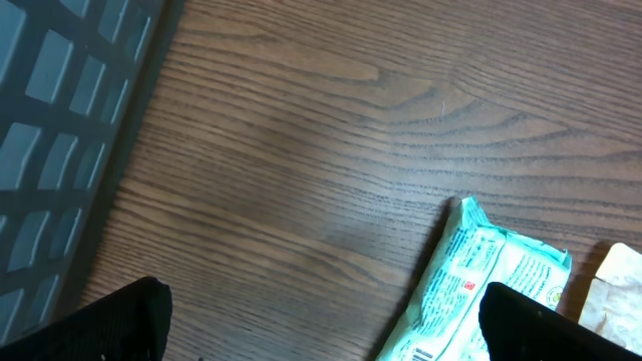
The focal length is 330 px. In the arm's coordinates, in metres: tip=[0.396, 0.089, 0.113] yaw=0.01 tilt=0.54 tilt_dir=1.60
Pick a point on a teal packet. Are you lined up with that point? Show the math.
Teal packet: at (485, 255)
Where the gripper would land: (323, 247)
Error right in the picture ≈ 0.091 m
Error up in the picture ≈ 0.000 m
Picture right, in the arm's axes = (cos(yaw), sin(yaw)) = (cos(0.01), sin(0.01)) = (1.000, 0.010)
Picture up, in the arm's axes = (-sin(yaw), cos(yaw)) = (-0.010, 1.000)
Move = error right × picture right + error up × picture up = 0.091 × (1.000, 0.010) + 0.000 × (-0.010, 1.000) = (0.091, 0.001) m
New position = tip + move = (0.396, 0.089) + (0.091, 0.001) = (0.487, 0.090) m
Length of the move = √(0.091² + 0.001²) = 0.091 m
Lined up (within 0.02 m)? 0.091 ≥ 0.02, so no
